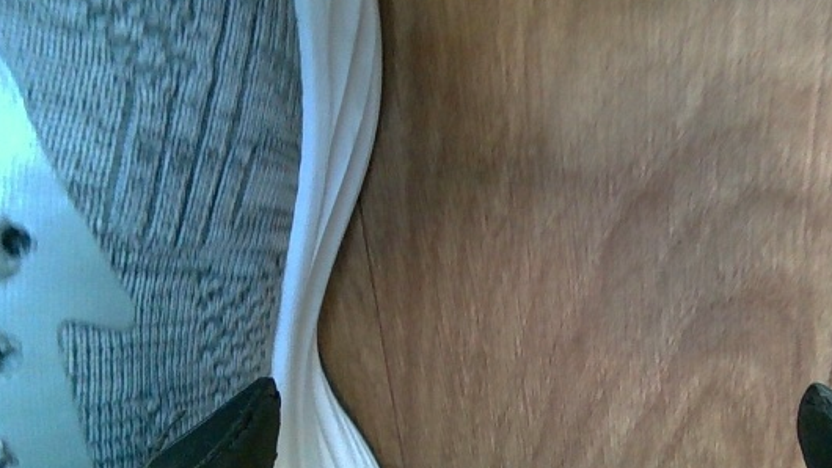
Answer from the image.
How much up-down offset separates the grey knit sneaker at (182, 36) from the TCP's approach line in the tool frame, in inches? Positive means up.

+2.1

how far do the fingers have to go forward to get to the grey knit sneaker at (182, 36)
In inches, please.

0.5

